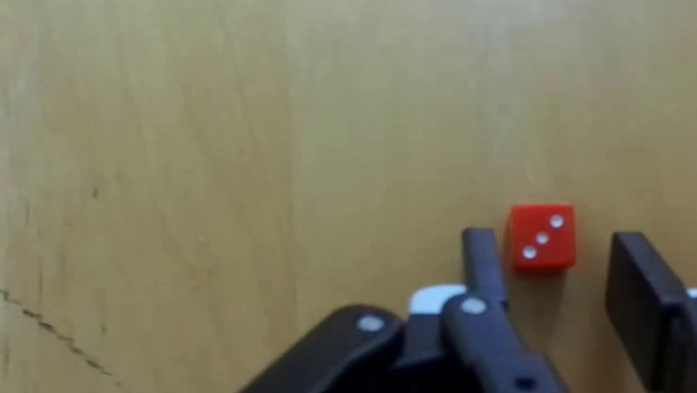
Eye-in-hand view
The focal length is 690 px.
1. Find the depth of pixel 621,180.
Looks like 0.178 m.
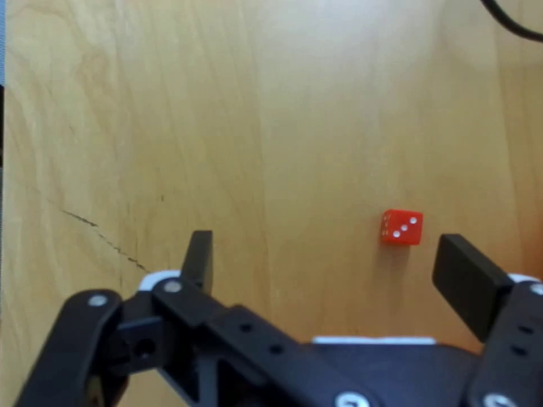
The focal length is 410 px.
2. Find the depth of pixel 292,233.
Looks like 0.215 m.
